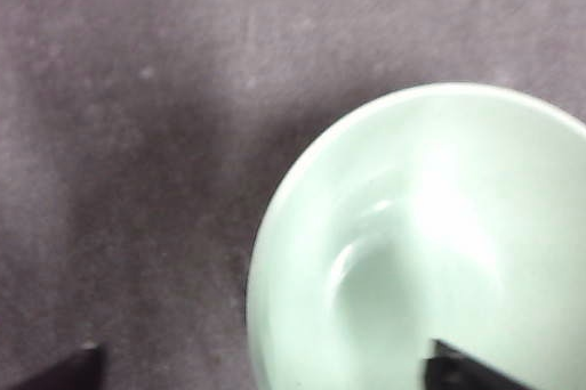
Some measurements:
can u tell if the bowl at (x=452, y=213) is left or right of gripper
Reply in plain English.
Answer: Measured against the claw, the bowl at (x=452, y=213) lies right.
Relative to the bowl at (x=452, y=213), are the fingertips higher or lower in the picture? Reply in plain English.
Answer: The fingertips are lower in the picture.
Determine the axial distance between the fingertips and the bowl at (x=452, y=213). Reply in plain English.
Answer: The fingertips would draw level with the bowl at (x=452, y=213) after a forward move of 8.4 cm.
